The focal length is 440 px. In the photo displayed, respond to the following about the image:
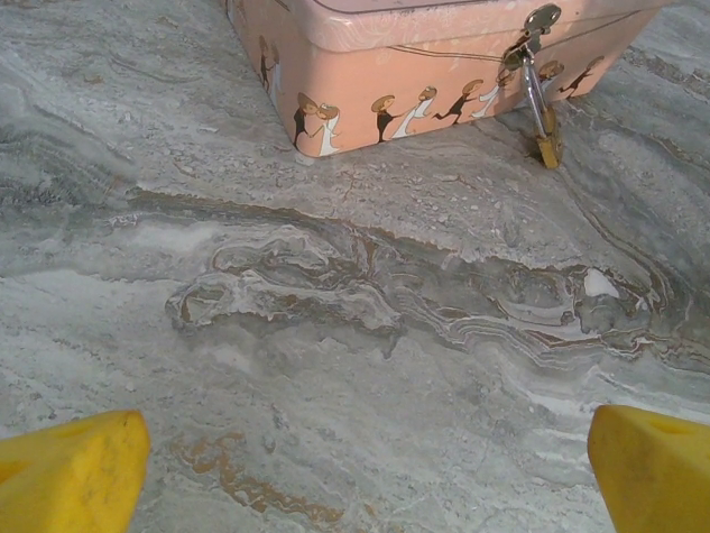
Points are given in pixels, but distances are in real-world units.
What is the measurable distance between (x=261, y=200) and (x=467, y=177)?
121 millimetres

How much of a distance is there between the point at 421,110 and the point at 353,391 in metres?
0.156

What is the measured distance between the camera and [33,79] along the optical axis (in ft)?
0.752

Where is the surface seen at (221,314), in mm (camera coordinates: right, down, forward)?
(-59, 21, 195)

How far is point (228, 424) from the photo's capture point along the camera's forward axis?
0.176 meters

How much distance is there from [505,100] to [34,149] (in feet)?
0.863

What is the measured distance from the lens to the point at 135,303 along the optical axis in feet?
0.621

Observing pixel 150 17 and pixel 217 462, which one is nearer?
pixel 217 462

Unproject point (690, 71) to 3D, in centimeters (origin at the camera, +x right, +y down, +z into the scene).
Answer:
(28.8, -16.8, 37.1)

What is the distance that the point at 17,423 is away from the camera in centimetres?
16.1

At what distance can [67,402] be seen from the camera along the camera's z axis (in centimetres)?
16.8

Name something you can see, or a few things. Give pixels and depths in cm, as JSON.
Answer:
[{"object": "padlock", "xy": [546, 145], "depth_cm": 26.3}]

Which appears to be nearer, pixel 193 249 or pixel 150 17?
pixel 193 249

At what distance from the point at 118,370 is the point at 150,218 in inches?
2.84

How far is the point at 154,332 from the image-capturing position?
18.6 centimetres

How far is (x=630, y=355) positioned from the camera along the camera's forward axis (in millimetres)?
230

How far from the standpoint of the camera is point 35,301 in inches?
7.14

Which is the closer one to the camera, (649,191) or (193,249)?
(193,249)
